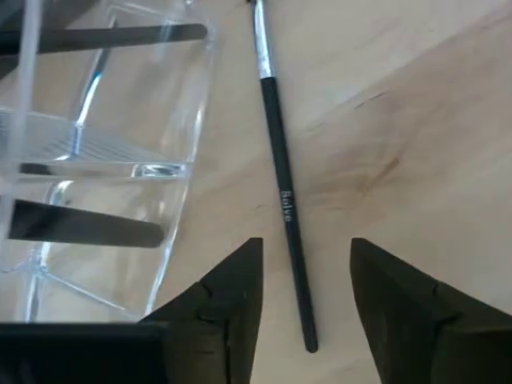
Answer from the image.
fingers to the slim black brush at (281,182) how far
3.1 cm
